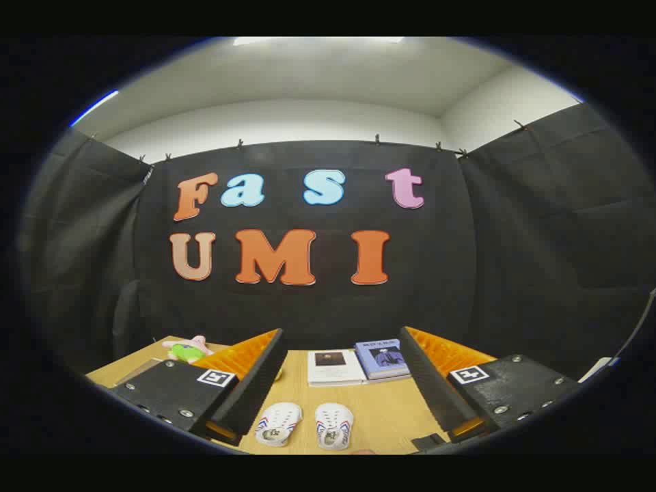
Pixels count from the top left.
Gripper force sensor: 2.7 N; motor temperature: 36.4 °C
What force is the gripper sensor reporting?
The gripper force sensor reads 2.7 N.
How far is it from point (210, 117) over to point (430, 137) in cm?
220.8 centimeters
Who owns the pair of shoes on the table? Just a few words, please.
Can't tell from the photo.
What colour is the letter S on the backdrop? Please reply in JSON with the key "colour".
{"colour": "light blue"}
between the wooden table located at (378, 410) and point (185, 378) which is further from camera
The wooden table located at (378, 410)
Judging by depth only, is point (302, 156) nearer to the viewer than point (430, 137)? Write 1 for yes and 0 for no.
1
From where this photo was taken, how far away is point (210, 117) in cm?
165.1 centimeters
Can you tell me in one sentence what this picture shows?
A fisheye view past two gripper fingers shows a wooden table with small footwear, books and a plush-looking toy, in front of a black curtain with colourful lettering.
